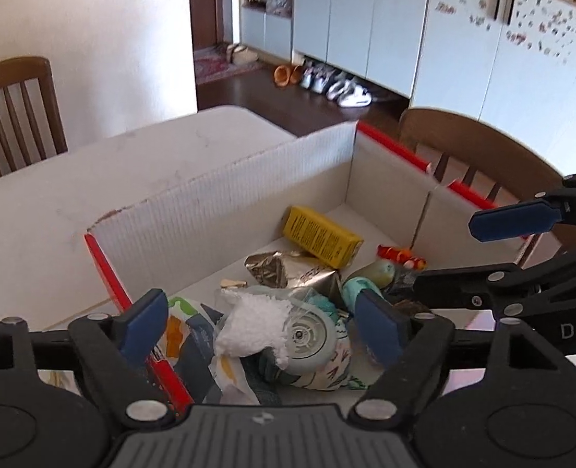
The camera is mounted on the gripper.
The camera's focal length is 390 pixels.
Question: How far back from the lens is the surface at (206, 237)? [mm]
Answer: Estimated at 338 millimeters.

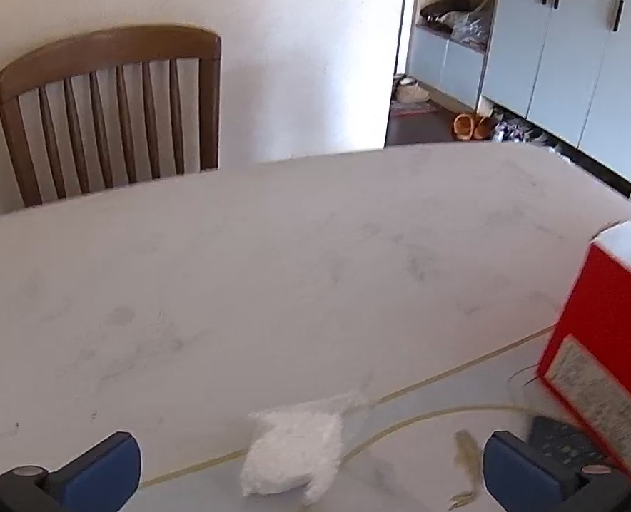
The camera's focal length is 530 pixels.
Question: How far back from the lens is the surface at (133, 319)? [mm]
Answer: Estimated at 345 millimeters.

